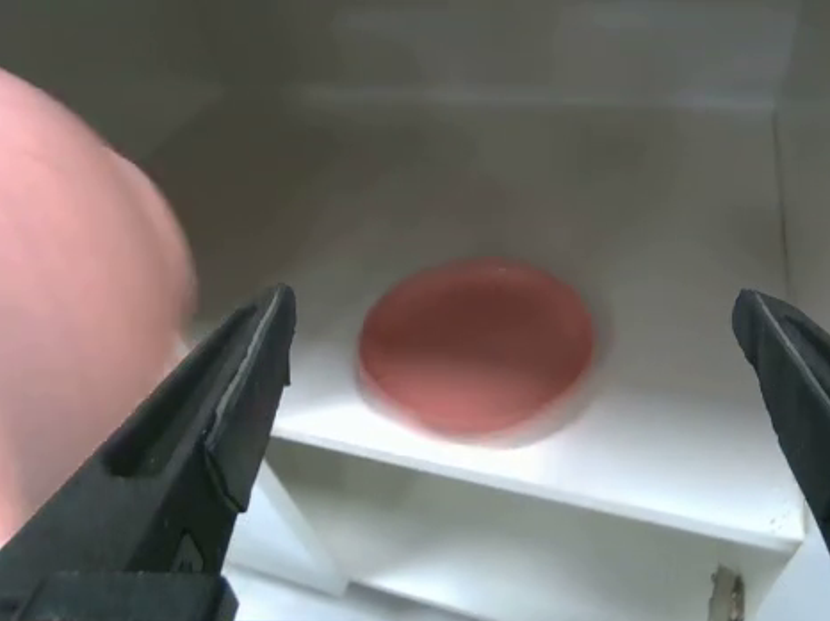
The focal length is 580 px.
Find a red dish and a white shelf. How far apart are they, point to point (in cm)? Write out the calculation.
Red dish: pixel (476, 347), depth ~ 44.7 cm
White shelf: pixel (622, 465), depth ~ 38.9 cm
Offset in the image plane ~ 12.4 cm
Depth offset = 44.7 - 38.9 = 5.8 cm
Straight-line distance = sqrt(offset in the image plane**2 + depth offset**2) = sqrt(12.4**2 + 5.8**2) = 13.7 cm
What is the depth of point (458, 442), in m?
0.41
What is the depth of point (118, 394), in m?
0.16
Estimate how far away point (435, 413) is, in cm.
41.0
